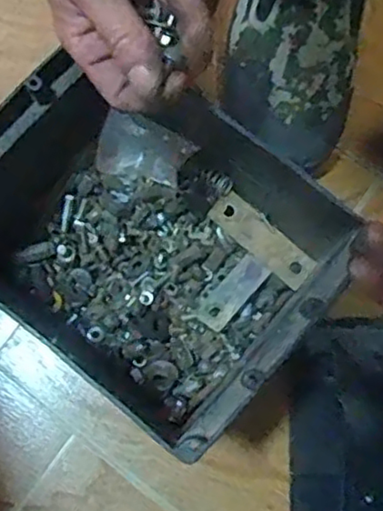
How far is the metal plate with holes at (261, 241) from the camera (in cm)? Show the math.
Edge pixels: (218, 200), (306, 278)
Physical size: about 8.3 cm
Size in pixels = sqrt((306 - 218)^2 + (278 - 200)^2) = 118 px
Focal length: about 650 px
Distance = focal length * physical size / size in pixels = 650 * 8.3 / 118 = 45.7 cm
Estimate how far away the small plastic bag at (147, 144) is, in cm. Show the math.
Edge pixels: (101, 129), (198, 150)
Physical size: about 7.0 cm
Size in pixels = sqrt((198 - 101)^2 + (150 - 129)^2) = 99 px
Distance = focal length * physical size / size in pixels = 650 * 7.0 / 99 = 46.0 cm
